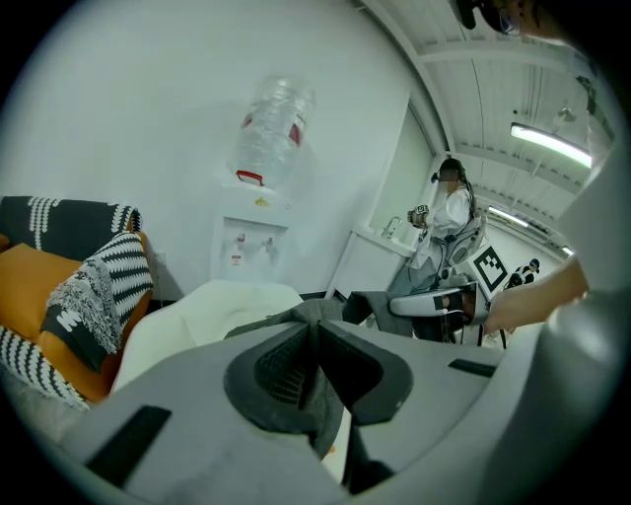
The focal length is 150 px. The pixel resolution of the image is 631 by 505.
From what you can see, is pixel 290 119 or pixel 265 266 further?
pixel 265 266

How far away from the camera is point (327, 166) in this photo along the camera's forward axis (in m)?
0.918

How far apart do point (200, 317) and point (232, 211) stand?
0.352 meters

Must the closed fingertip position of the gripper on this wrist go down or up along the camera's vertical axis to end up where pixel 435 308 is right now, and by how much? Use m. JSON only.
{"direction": "down", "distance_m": 0.024}

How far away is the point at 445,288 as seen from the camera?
179 millimetres

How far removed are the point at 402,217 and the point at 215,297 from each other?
7.975 ft

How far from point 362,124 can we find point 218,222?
3.924 ft

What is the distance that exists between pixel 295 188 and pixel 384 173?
0.944 m

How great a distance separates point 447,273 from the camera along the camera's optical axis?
19.9cm

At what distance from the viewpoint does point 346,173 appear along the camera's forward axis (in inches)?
40.23

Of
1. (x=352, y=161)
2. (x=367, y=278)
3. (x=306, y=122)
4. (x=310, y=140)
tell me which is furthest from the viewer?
(x=367, y=278)

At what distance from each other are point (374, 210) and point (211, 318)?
1502 mm

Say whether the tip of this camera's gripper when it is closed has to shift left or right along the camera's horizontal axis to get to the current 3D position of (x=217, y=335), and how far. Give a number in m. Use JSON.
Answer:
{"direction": "left", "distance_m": 0.289}

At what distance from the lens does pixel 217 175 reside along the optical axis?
61.4cm

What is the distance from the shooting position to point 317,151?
0.837m

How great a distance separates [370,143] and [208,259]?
4.713 ft

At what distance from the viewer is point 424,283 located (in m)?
0.903

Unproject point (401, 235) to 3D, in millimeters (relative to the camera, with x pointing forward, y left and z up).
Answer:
(2236, -1458, 241)

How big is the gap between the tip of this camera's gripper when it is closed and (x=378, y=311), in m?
0.120

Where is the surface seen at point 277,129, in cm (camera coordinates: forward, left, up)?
(44.0, 12.8, 43.1)

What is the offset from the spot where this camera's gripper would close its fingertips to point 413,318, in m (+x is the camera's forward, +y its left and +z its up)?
(0.076, -0.142, -0.049)

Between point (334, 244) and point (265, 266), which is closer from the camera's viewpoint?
point (265, 266)

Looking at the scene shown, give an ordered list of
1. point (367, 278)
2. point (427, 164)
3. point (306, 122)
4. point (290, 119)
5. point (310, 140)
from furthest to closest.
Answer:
1. point (427, 164)
2. point (367, 278)
3. point (310, 140)
4. point (306, 122)
5. point (290, 119)

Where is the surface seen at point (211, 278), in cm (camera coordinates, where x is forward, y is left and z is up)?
(50.0, 39.0, -11.1)

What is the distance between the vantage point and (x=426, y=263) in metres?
0.887

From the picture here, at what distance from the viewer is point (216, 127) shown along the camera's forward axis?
50.9cm

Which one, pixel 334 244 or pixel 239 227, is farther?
pixel 334 244
